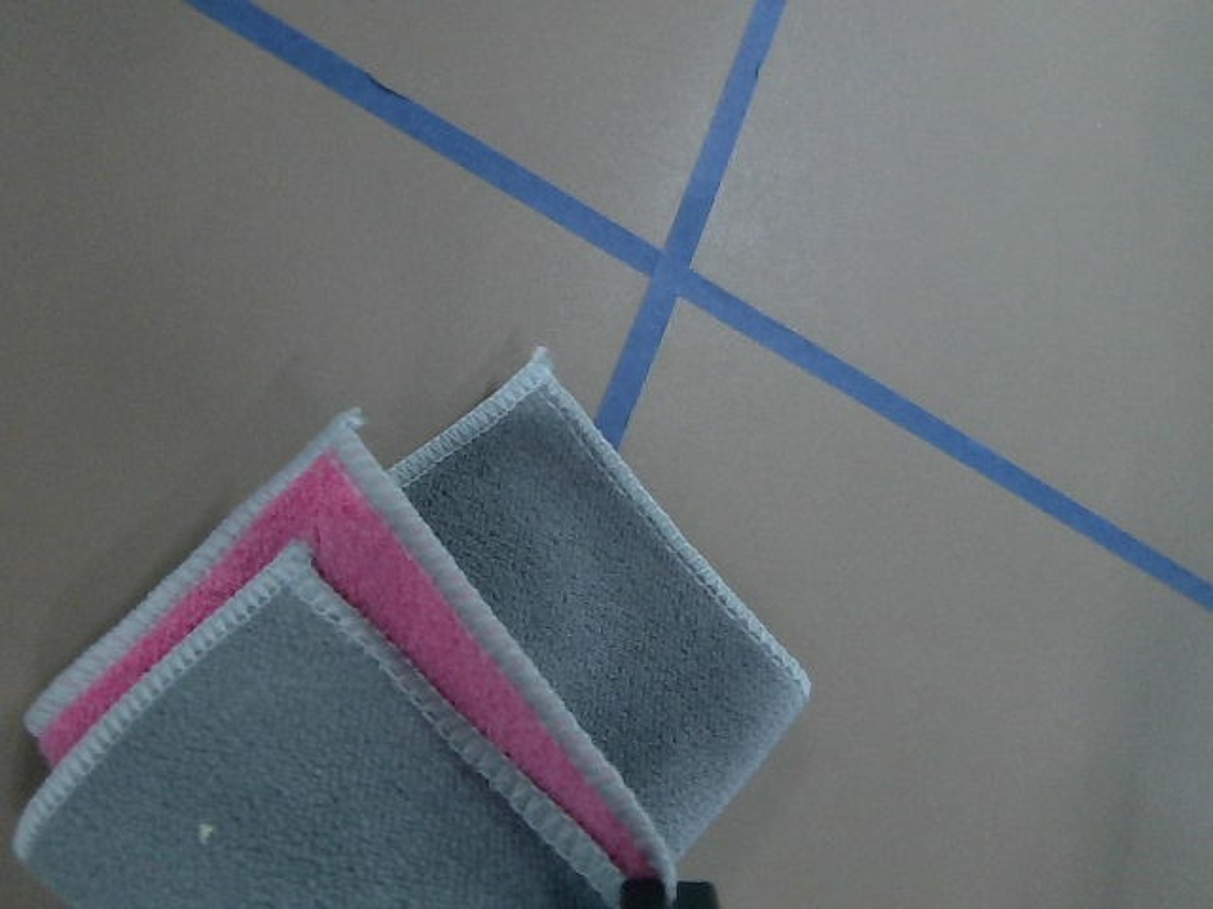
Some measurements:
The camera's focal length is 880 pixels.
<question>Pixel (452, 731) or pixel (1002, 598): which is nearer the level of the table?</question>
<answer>pixel (1002, 598)</answer>
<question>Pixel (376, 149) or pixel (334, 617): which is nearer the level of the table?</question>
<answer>pixel (376, 149)</answer>
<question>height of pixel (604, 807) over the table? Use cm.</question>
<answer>approx. 4.6cm</answer>
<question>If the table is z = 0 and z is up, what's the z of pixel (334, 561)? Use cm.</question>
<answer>approx. 1.7cm</answer>
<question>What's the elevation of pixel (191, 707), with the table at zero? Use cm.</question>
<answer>approx. 1.6cm</answer>
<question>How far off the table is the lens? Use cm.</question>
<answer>approx. 22.8cm</answer>
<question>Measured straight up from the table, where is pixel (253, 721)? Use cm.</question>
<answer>approx. 1.7cm</answer>
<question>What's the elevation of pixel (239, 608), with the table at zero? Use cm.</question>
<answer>approx. 1.7cm</answer>
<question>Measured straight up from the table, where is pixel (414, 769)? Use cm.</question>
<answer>approx. 2.2cm</answer>
